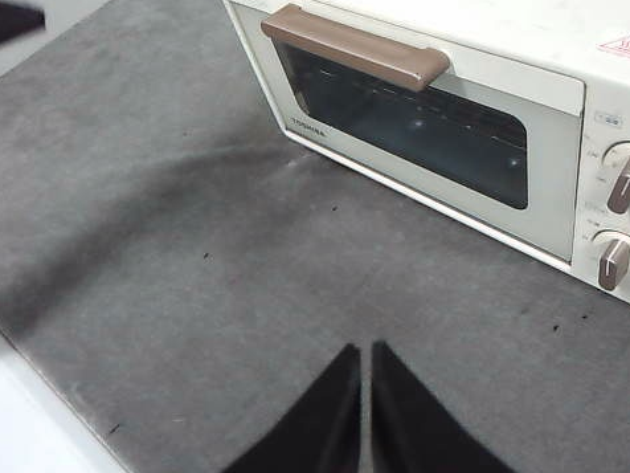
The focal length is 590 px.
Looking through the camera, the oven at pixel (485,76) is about 0.320m away.
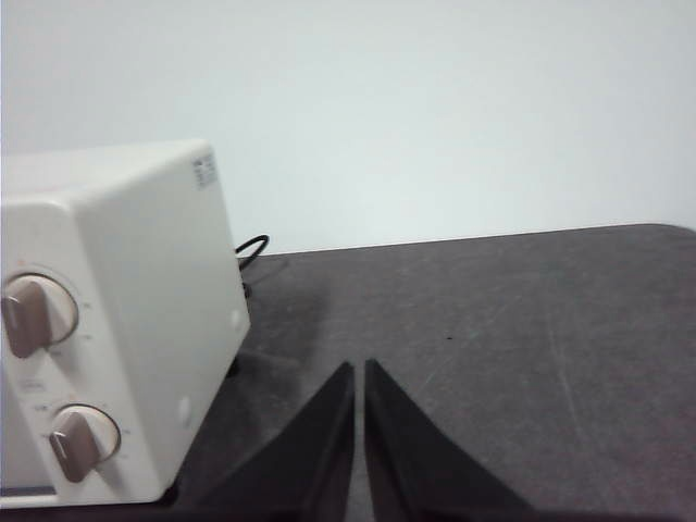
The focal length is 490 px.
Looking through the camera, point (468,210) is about 0.703m away.
